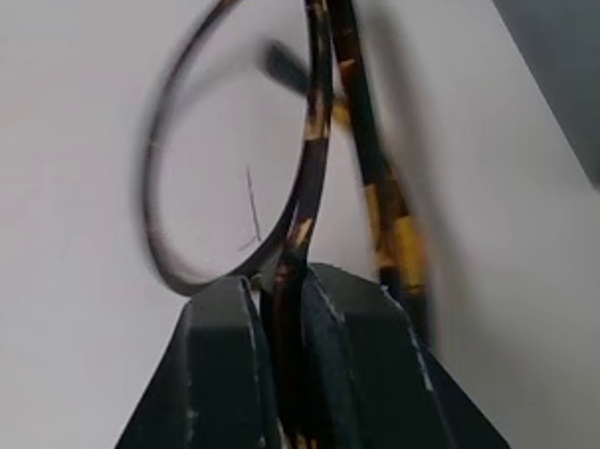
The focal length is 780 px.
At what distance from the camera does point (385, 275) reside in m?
0.132

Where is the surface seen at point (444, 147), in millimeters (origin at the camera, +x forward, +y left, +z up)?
(146, -25, 14)

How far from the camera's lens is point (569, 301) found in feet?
0.446

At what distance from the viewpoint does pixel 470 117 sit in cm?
14.9

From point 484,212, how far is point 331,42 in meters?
0.039

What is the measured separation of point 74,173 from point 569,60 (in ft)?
0.291

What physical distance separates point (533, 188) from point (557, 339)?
0.028 m

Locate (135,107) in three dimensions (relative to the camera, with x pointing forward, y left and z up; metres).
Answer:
(0.147, 0.031, 0.022)

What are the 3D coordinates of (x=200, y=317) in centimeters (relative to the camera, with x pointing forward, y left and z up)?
(8.1, 1.0, -1.0)

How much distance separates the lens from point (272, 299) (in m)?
0.091

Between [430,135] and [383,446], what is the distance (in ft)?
0.295

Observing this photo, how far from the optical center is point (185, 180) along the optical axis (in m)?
0.142

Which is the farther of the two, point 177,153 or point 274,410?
point 177,153

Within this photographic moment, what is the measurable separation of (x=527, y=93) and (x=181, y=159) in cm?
6.5

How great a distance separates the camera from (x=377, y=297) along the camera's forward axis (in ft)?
0.275

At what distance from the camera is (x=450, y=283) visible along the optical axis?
135mm

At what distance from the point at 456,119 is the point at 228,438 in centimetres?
9.7

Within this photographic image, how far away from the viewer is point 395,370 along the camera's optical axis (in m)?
0.072

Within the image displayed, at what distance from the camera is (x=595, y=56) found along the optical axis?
0.137m
